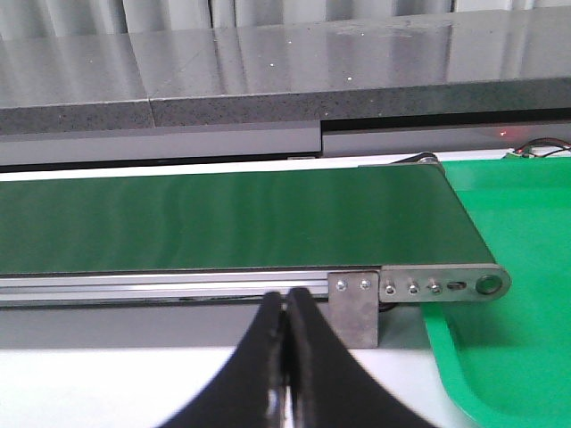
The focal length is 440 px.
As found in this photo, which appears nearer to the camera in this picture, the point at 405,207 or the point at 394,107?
the point at 405,207

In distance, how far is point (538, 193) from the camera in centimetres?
47.8

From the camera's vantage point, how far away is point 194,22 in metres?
1.088

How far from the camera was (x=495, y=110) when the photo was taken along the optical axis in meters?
0.553

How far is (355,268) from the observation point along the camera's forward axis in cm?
29.0

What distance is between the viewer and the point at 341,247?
309mm

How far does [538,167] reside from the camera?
48.2 cm

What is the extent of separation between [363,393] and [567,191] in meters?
0.508

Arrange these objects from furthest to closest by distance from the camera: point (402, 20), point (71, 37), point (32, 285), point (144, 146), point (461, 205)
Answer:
point (71, 37), point (402, 20), point (144, 146), point (461, 205), point (32, 285)

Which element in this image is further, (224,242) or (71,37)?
(71,37)

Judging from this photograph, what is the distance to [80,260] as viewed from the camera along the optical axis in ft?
1.037

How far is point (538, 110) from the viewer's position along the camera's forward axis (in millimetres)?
575

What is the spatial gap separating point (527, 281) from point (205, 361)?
26.4cm

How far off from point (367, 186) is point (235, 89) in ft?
0.907

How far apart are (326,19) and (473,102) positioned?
637 mm

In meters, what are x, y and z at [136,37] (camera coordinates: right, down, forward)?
(-0.326, -0.372, 0.992)

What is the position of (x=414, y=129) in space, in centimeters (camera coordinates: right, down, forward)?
(17.7, -9.9, 59.2)

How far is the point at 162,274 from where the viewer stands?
299mm

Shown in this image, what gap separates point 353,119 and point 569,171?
255 mm

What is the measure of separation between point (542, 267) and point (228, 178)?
0.284 meters

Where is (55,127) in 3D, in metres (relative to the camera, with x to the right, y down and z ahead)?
(-0.301, -0.100, 0.587)

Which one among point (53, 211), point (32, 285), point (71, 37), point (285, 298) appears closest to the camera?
point (285, 298)
